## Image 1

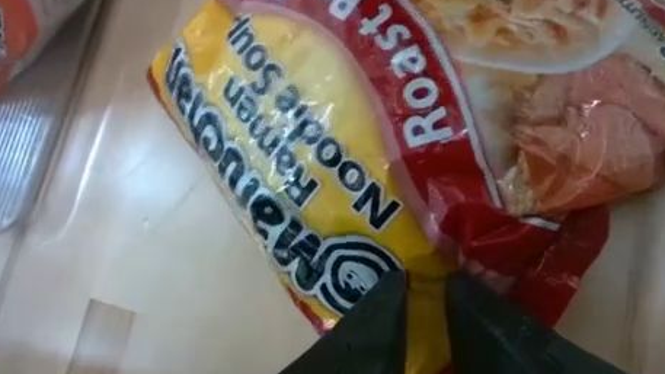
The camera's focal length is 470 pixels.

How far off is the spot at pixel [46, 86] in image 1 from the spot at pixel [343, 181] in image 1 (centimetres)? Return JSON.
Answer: {"estimate_cm": 16.7}
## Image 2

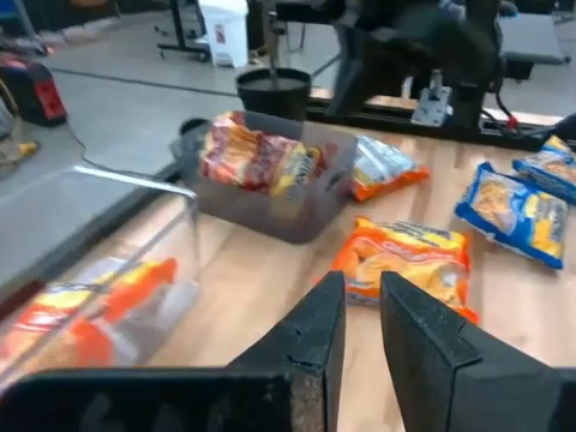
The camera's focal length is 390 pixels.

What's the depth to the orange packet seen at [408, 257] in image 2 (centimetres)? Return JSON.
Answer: {"estimate_cm": 35.5}
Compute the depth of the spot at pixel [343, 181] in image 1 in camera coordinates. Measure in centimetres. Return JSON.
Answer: {"estimate_cm": 10.1}
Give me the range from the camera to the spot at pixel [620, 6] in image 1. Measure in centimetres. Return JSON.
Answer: {"estimate_cm": 9.5}
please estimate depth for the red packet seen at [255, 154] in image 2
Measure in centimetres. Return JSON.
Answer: {"estimate_cm": 45.2}
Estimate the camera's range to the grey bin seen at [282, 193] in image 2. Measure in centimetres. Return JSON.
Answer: {"estimate_cm": 41.2}
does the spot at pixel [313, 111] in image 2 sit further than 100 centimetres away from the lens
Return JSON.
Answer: {"estimate": false}
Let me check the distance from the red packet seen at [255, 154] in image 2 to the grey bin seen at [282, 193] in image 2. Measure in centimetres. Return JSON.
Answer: {"estimate_cm": 7.0}
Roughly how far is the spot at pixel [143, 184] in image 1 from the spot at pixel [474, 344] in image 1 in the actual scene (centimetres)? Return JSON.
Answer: {"estimate_cm": 13.3}
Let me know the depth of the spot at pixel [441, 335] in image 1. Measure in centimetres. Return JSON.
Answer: {"estimate_cm": 9.7}
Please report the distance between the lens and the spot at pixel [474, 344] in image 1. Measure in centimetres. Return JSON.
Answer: {"estimate_cm": 7.9}
